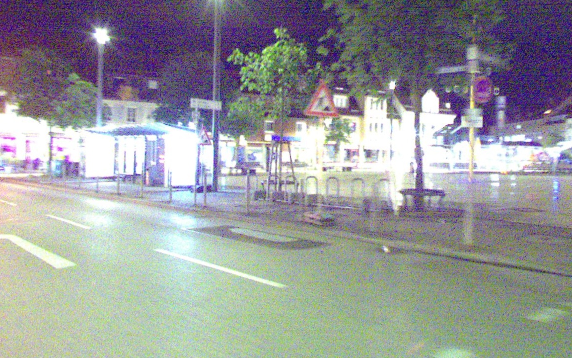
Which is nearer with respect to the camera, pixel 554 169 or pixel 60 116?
pixel 60 116

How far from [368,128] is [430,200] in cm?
4834

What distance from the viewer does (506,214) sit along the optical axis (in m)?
11.6

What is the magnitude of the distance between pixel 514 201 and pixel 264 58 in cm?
908

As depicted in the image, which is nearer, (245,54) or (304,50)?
(245,54)

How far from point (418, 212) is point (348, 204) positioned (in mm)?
2698

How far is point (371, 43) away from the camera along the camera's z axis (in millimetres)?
10962

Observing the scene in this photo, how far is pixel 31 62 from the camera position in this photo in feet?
106

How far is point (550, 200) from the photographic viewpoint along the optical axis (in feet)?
50.7

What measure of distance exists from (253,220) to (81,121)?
21106 mm

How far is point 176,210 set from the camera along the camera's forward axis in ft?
45.1

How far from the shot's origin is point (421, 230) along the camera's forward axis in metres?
9.22

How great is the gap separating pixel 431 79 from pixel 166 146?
35.1 ft

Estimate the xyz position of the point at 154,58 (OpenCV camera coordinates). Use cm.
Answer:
(-1356, -1207, 5125)

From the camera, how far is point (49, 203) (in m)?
15.3

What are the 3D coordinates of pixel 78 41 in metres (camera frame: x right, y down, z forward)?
(-19.98, -12.95, 48.13)

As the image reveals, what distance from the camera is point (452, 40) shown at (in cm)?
991

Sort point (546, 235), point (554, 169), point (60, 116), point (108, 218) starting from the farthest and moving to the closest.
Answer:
1. point (554, 169)
2. point (60, 116)
3. point (108, 218)
4. point (546, 235)

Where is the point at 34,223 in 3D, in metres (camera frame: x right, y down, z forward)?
(-5.26, 0.90, 10.73)

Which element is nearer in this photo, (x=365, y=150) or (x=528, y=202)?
(x=528, y=202)

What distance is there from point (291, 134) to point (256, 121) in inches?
808

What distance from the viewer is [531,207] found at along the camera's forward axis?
13.1 metres

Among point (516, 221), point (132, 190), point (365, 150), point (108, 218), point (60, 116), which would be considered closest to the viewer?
point (516, 221)
